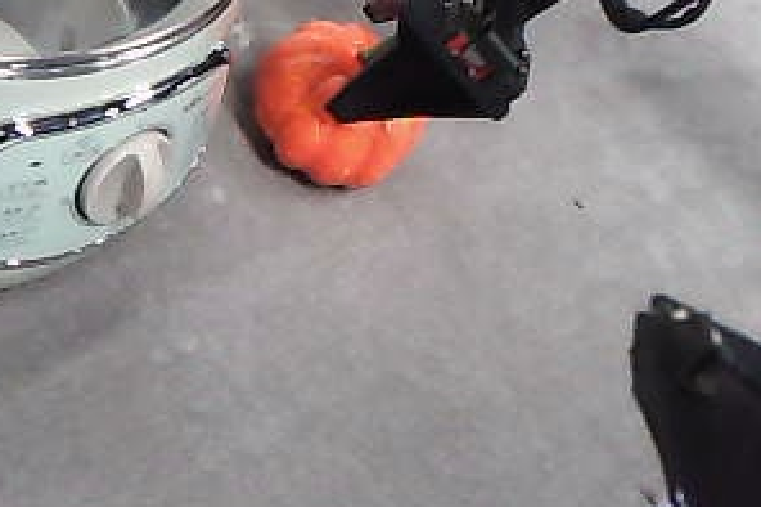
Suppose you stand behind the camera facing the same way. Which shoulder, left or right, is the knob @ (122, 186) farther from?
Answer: right
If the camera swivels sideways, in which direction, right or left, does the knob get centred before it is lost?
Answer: left
